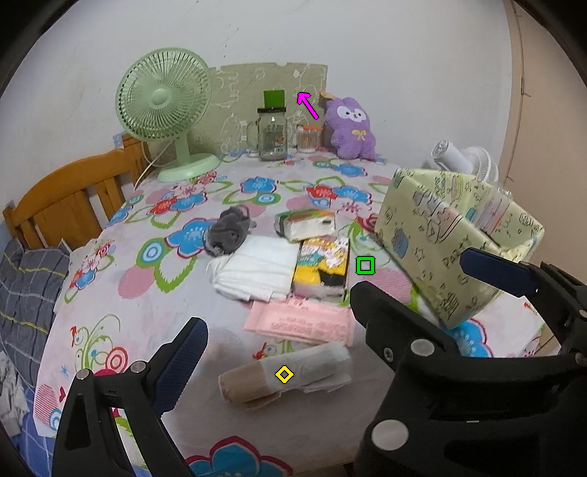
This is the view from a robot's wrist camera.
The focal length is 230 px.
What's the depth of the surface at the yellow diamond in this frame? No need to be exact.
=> 142 millimeters.
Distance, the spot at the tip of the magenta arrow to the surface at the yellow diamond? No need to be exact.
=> 694 millimeters.
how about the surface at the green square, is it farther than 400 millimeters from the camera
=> No.
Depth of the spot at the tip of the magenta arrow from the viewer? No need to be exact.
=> 546 millimeters.
